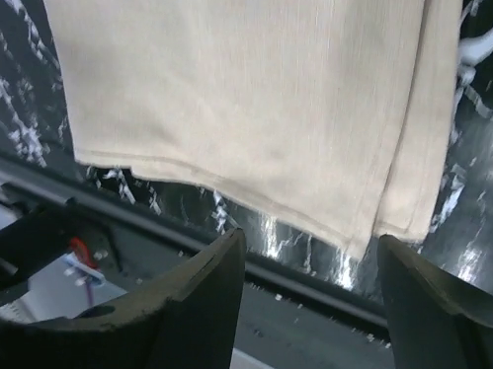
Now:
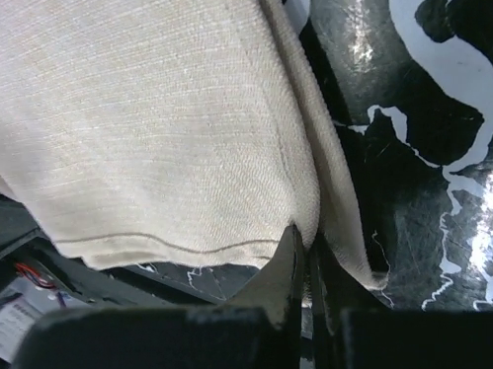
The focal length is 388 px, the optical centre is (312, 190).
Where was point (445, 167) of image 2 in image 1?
out of view
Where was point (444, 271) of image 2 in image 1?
out of view
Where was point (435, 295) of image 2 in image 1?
out of view
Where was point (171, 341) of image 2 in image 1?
on the gripper
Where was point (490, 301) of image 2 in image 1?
out of view
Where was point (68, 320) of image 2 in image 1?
on the gripper
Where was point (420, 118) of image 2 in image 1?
out of view
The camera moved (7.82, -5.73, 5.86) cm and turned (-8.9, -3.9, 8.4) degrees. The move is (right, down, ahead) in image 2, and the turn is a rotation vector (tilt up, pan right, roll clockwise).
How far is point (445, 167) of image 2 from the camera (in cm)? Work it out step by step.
Match in image 1: out of view, so can't triangulate
Estimated depth ≈ 10.2 cm
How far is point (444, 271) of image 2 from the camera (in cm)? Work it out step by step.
Match in image 1: out of view, so can't triangulate
Estimated depth ≈ 13.3 cm
